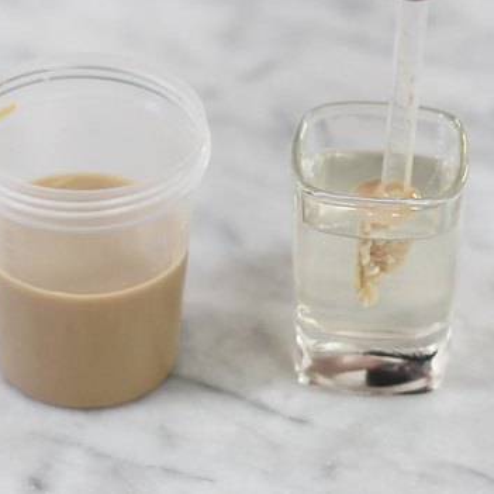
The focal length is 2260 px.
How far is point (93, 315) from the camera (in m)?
0.643
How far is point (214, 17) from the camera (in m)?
0.822
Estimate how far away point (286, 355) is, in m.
0.686
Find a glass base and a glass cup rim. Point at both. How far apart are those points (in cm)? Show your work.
Glass base: at (372, 363), depth ≈ 66.9 cm
Glass cup rim: at (376, 200), depth ≈ 63.7 cm
Difference across the image ≈ 4.8 cm
Depth difference = 66.9 - 63.7 = 3.2 cm
Distance = √(difference across the image² + depth difference²) = √(4.8² + 3.2²) = 5.8 cm
